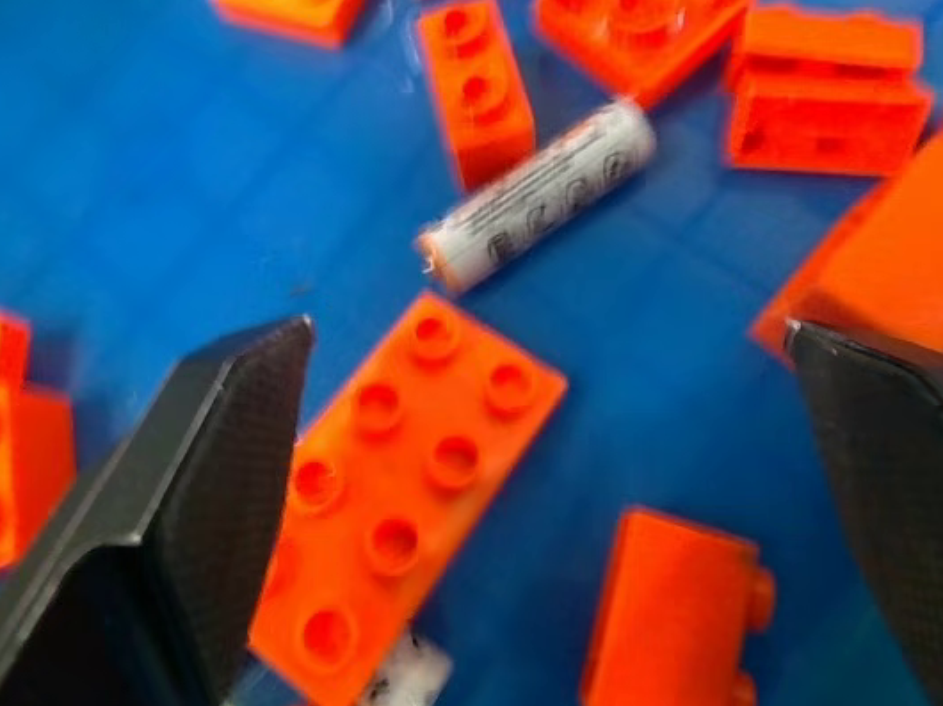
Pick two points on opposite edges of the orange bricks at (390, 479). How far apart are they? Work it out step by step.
Real size ≈ 6.3 cm
Endpoints: (266, 661), (492, 330)
Size in the image = √((492 - 266)² + (661 - 330)²) = 401 px
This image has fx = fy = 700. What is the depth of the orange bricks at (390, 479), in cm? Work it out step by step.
Distance from the camera = focal length · real size / size in the image = 700 · 6.3 / 401 = 11.0 cm
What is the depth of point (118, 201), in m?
0.163
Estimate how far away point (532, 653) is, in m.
0.116
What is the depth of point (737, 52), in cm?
14.2
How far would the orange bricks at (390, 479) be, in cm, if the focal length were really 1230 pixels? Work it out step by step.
Distance from the camera = focal length · real size / size in the image = 1230 · 6.3 / 401 = 19.3 cm
